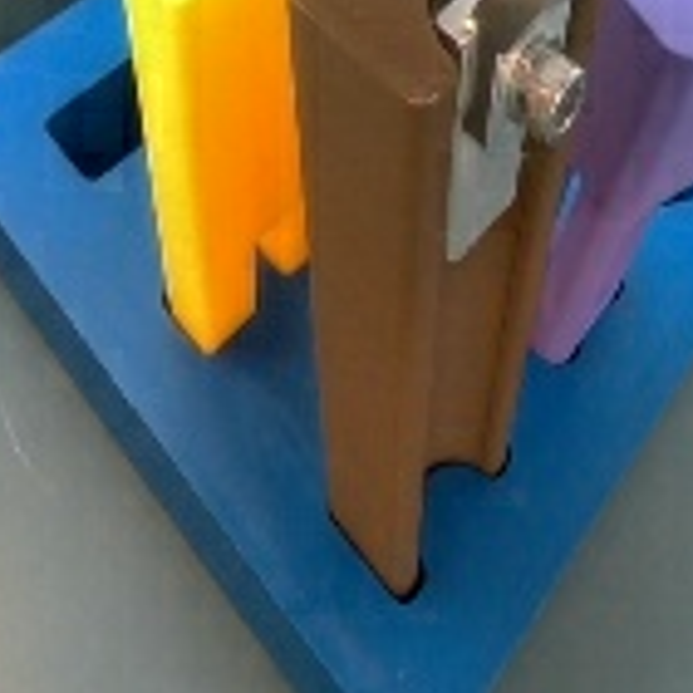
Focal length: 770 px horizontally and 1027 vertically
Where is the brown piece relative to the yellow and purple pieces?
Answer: The brown piece is between the yellow piece and the purple piece.
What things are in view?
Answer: A blue base with slots, a yellow piece, a brown piece with a metal bracket and screw, and a purple piece are on a grey surface.
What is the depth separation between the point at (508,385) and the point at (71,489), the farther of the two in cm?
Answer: Approximately 7.0 centimeters.
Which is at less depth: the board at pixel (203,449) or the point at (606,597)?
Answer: The board at pixel (203,449) is closer.
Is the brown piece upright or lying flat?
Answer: The brown piece is standing upright.
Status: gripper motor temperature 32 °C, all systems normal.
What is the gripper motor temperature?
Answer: The gripper motor temperature is 32 °C.
